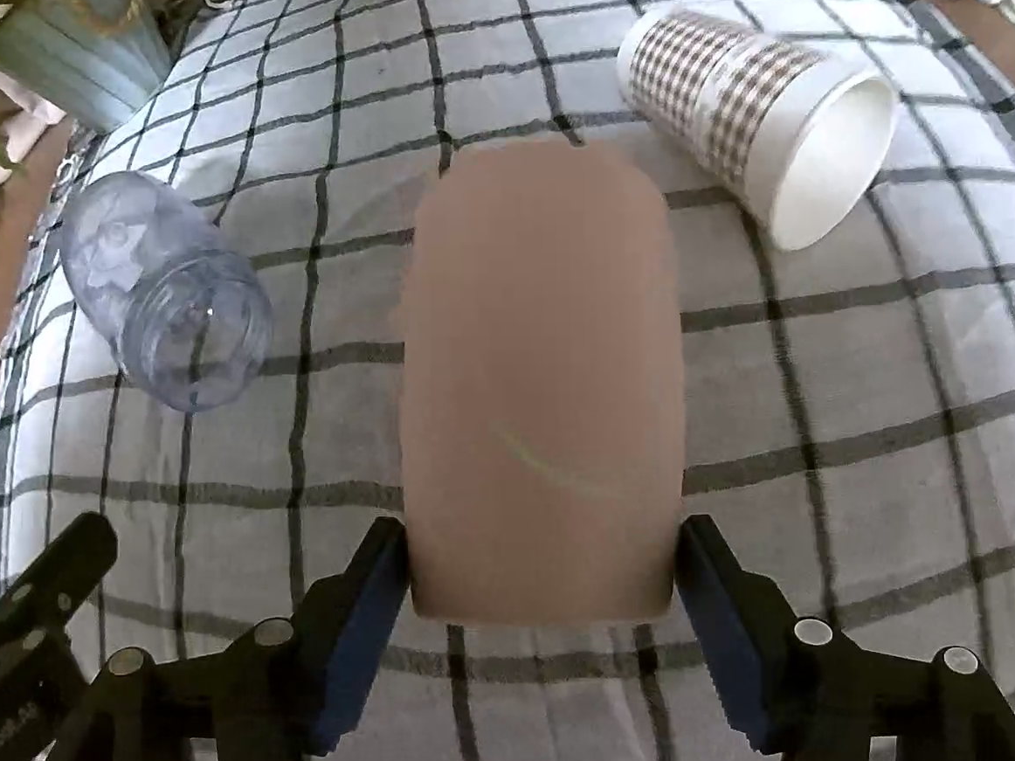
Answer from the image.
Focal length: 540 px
If the houndstooth paper cup seen at column 788, row 124 and the plain tan cup seen at column 541, row 416 traded places in a tray, with the plain tan cup seen at column 541, row 416 moving to where the houndstooth paper cup seen at column 788, row 124 is, which way in the image would the plain tan cup seen at column 541, row 416 move, left or right?
right
Would a hand coming straight in from the left edge of the frame pass the houndstooth paper cup seen at column 788, row 124's horizontal position before reaching the plain tan cup seen at column 541, row 416's?
no
